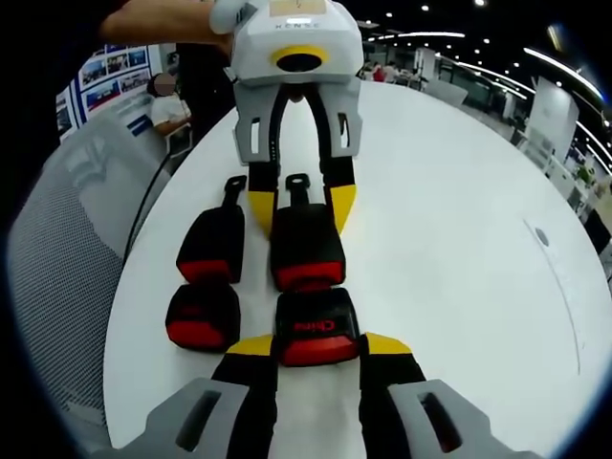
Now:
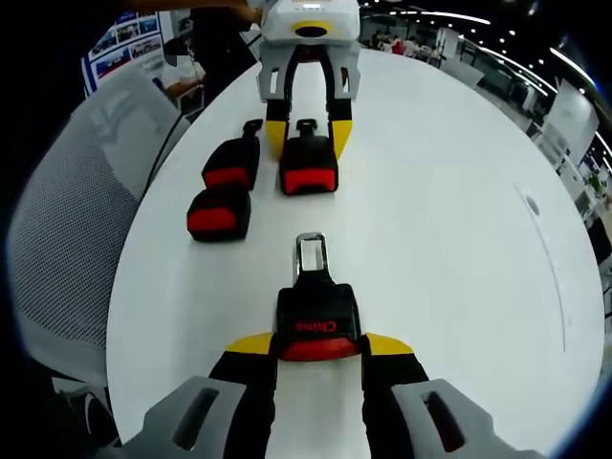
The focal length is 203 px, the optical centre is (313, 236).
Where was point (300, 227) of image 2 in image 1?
hidden
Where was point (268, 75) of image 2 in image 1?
[247, 128]
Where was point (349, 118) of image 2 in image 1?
[351, 182]
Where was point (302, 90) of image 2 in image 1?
[289, 132]
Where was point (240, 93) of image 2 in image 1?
[223, 139]
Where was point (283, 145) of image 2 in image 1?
[272, 220]
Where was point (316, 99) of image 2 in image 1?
[306, 146]
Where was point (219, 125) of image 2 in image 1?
[199, 182]
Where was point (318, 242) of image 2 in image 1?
hidden
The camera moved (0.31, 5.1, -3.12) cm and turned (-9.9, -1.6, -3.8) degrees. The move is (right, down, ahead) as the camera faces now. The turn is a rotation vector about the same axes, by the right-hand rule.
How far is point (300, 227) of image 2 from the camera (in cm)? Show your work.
In image 1: hidden, so can't triangulate
Depth by eye ≈ 17.0 cm
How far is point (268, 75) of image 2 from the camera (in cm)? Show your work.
In image 1: (247, 128)
Lens distortion: too large to triangulate
Depth by eye ≈ 14.5 cm
